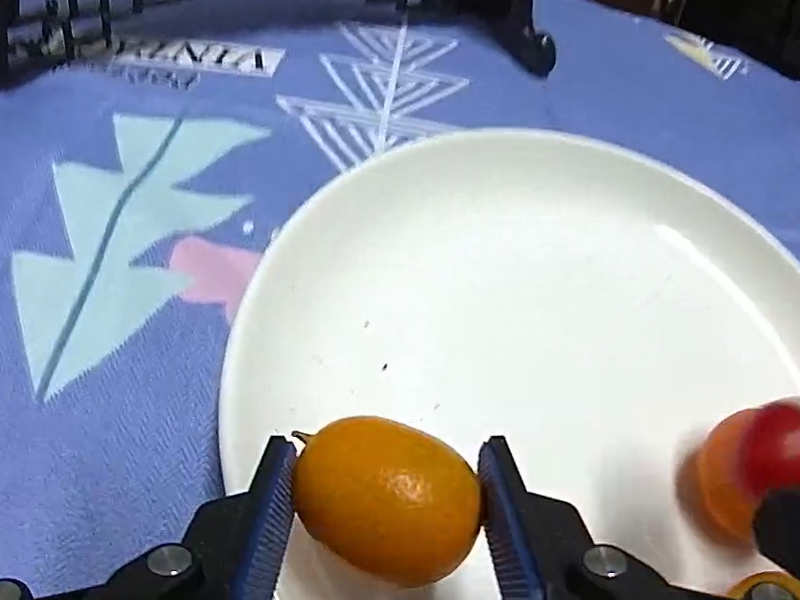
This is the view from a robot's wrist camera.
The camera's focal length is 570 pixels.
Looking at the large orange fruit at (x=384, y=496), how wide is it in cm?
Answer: ~3.8 centimeters.
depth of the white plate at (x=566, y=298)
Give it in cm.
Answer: ~21.6 centimeters.
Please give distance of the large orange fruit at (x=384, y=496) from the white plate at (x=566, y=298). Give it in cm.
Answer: ~14.0 centimeters.
